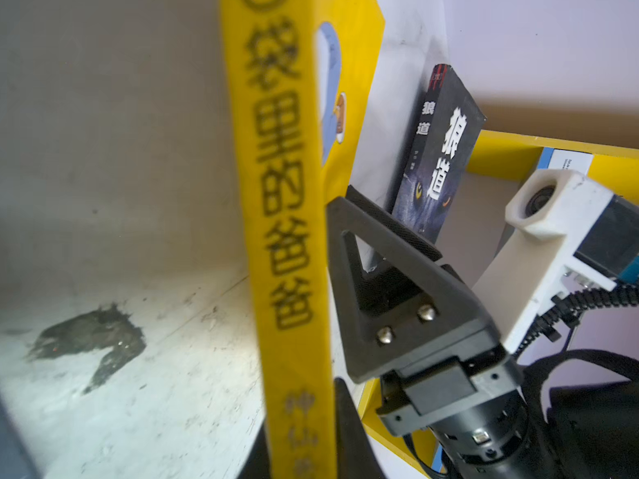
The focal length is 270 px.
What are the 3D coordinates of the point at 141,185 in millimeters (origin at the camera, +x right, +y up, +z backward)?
(-55, 16, -84)

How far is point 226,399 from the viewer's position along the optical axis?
15.5 centimetres

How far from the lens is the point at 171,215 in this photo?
0.314ft

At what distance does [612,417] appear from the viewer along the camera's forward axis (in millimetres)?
137

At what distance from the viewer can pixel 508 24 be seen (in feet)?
1.031

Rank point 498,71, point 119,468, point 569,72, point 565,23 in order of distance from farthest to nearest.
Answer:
point 498,71, point 569,72, point 565,23, point 119,468

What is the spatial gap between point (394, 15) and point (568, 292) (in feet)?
0.621

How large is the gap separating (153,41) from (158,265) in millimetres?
65

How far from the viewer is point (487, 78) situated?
1.355 ft

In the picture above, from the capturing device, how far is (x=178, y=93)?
0.085m

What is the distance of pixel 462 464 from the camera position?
0.531 feet

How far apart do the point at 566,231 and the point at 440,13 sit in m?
0.240

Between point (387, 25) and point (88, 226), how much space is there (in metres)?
0.203

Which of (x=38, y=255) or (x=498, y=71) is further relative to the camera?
(x=498, y=71)

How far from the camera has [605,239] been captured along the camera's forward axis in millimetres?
125

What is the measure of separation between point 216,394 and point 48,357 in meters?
0.086

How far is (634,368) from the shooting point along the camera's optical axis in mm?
148

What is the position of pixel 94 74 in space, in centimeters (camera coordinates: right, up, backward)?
(-5.6, 3.8, -6.7)

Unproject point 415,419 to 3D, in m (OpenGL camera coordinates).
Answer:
(0.044, -0.077, -0.129)

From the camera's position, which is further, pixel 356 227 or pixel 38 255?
pixel 356 227

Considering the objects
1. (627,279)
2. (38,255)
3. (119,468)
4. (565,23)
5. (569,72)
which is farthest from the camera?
(569,72)

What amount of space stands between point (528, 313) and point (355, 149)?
11.7 cm

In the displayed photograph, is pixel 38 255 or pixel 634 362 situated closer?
pixel 38 255
